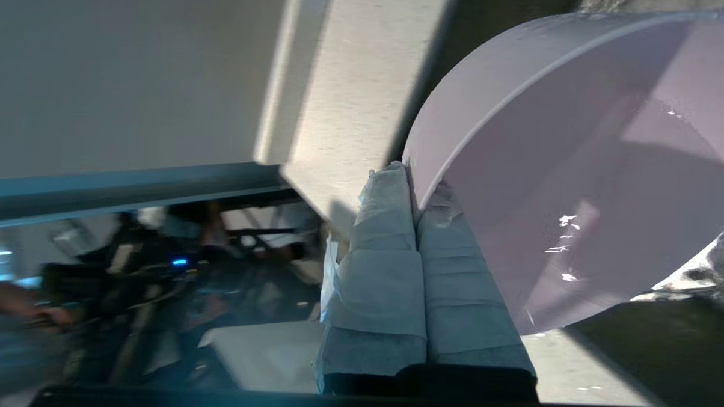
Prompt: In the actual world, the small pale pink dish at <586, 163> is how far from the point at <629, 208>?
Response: about 2.9 cm

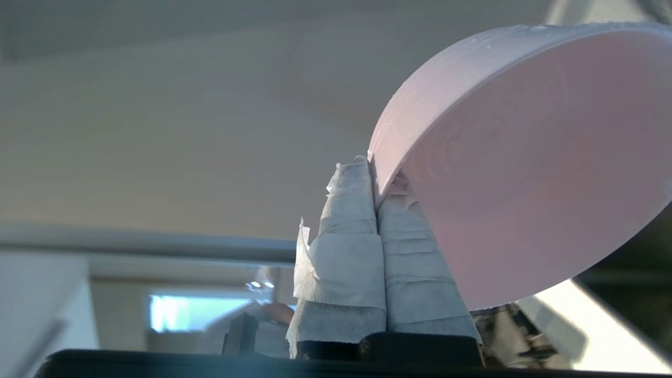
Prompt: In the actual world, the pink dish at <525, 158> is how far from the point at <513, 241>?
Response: about 4.8 cm

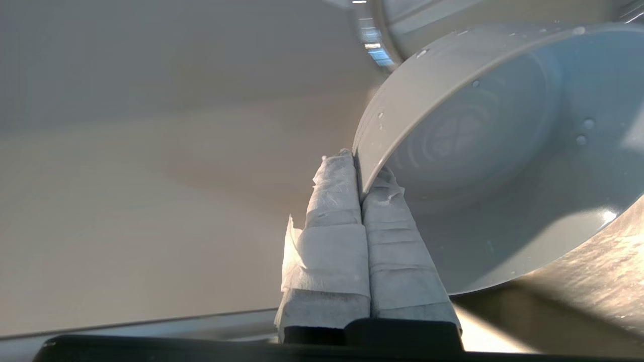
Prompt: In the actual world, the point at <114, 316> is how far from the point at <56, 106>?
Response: about 33.0 cm

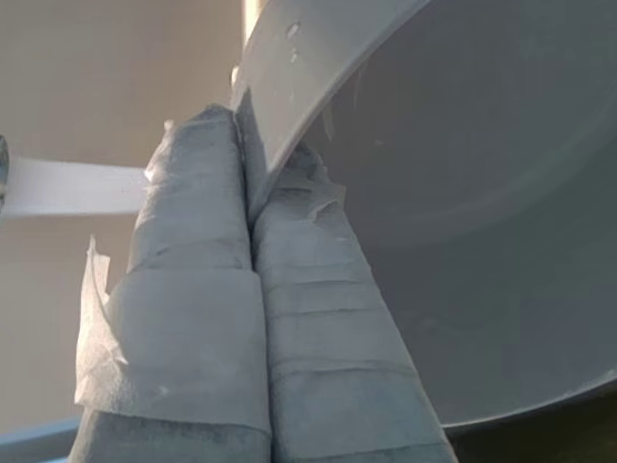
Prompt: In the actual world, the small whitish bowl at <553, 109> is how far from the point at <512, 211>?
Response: about 3.1 cm

